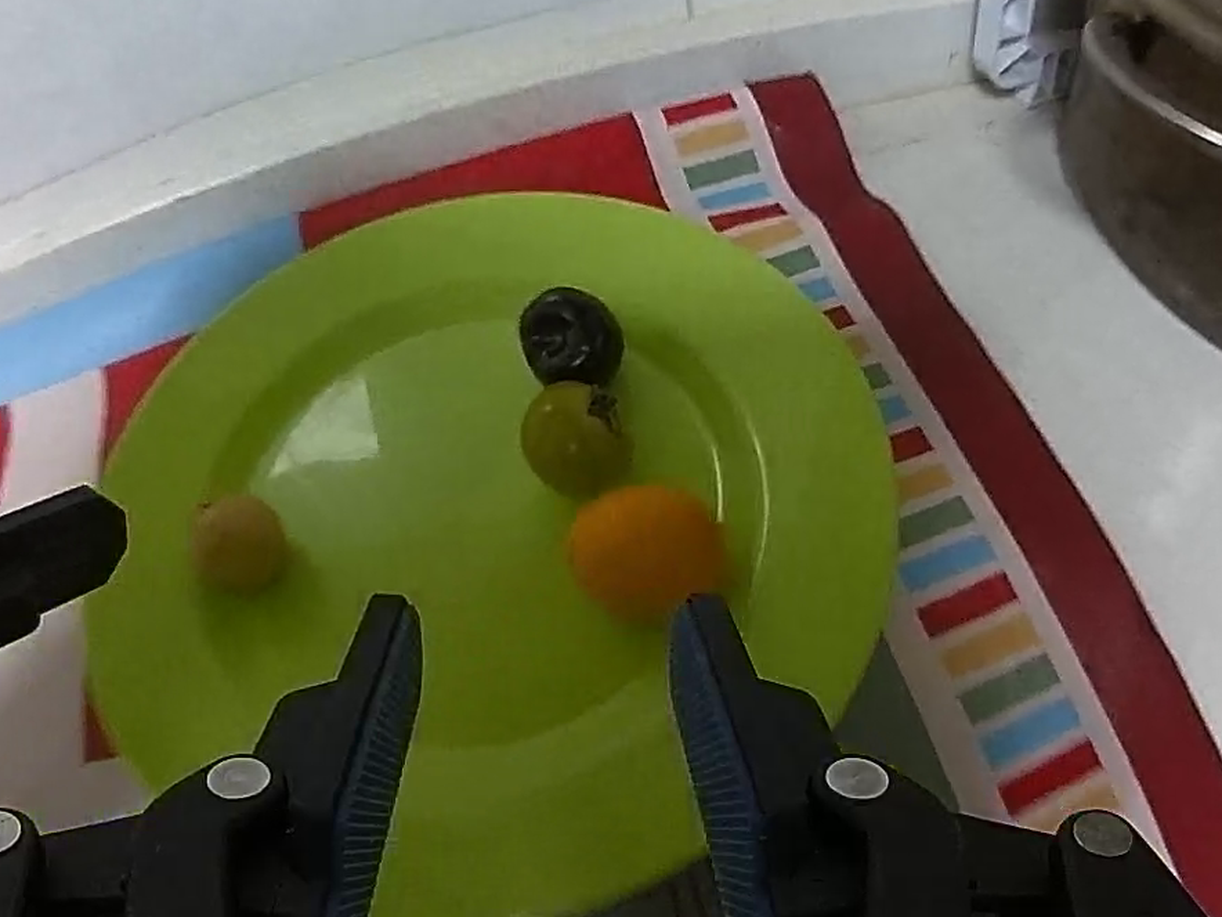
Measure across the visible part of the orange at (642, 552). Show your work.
Real span ≈ 3.4 cm
Edge pixels: (582, 586), (713, 514)
Apparent span = √((713 - 582)² + (586 - 514)²) = 149 px
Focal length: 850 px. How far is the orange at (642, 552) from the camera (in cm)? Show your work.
Distance = focal length × real span / apparent span = 850 × 3.4 / 149 = 19.4 cm
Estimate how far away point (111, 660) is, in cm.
19.8
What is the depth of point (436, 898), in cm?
15.3
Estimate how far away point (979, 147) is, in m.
0.297
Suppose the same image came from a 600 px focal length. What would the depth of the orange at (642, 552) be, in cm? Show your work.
Distance = focal length × real span / apparent span = 600 × 3.4 / 149 = 13.7 cm
